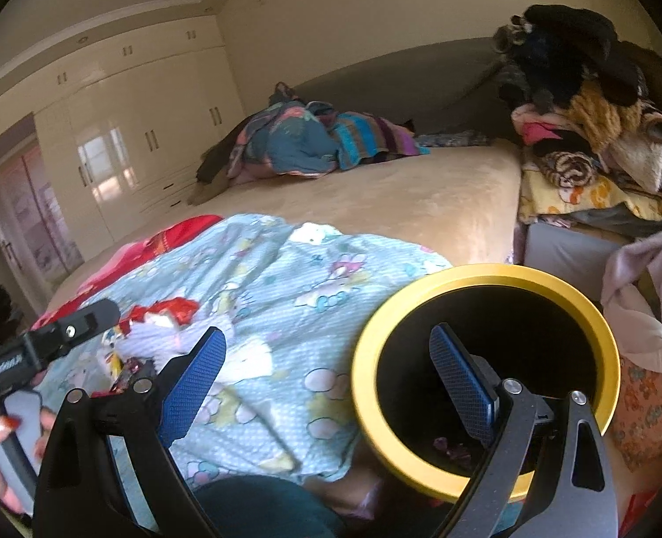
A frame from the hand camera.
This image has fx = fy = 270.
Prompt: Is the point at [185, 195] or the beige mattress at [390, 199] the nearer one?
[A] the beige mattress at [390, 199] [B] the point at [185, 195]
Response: [A] the beige mattress at [390, 199]

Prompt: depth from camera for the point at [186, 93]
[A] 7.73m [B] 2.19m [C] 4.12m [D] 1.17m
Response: [B] 2.19m

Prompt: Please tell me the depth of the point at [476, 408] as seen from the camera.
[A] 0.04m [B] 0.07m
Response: [B] 0.07m

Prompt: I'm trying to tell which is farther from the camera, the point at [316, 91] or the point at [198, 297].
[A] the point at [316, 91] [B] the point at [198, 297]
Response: [A] the point at [316, 91]

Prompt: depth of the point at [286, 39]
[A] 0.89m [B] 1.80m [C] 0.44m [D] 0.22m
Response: [B] 1.80m

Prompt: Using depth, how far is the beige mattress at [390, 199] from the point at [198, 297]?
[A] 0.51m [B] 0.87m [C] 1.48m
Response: [A] 0.51m

